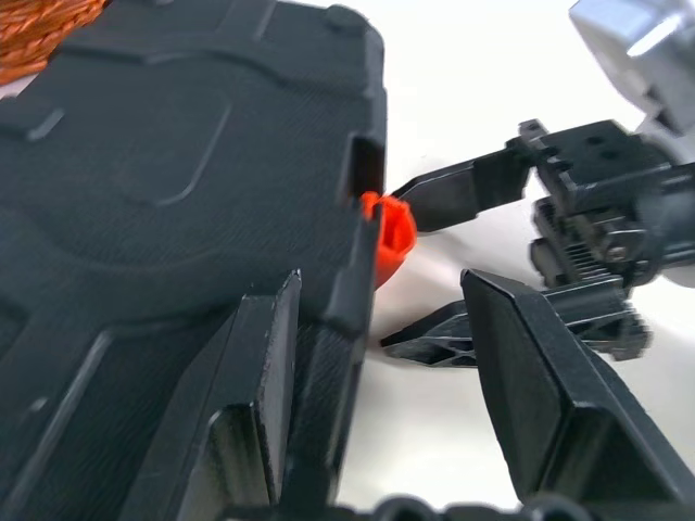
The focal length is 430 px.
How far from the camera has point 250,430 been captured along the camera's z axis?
0.206ft

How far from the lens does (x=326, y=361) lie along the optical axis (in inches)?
3.90

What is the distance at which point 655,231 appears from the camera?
0.129 metres

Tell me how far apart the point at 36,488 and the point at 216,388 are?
4.9 cm

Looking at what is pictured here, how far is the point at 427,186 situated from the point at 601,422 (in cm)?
13.5

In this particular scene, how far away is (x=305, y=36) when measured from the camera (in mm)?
191

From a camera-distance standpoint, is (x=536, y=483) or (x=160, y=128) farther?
(x=160, y=128)

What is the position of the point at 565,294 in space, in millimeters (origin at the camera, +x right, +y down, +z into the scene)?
(66, 10, 130)

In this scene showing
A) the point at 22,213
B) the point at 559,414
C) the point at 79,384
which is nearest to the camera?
the point at 559,414

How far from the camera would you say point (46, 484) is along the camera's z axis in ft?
0.265

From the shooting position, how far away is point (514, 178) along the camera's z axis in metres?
0.177

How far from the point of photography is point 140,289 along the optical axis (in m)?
0.105

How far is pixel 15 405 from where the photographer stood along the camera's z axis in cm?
8.7

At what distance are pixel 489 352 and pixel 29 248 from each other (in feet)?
0.380

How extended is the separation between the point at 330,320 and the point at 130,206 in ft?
0.217

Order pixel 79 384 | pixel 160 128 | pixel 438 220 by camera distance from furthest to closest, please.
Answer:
pixel 438 220 > pixel 160 128 > pixel 79 384

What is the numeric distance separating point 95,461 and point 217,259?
52mm

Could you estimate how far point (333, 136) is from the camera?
0.146 m

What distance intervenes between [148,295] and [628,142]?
155mm

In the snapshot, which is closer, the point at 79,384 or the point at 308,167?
the point at 79,384

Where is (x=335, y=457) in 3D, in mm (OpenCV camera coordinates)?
(-3, 41, 88)

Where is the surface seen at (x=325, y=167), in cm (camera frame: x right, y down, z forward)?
(-0.7, -3.0, 13.6)

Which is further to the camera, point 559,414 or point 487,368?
point 487,368
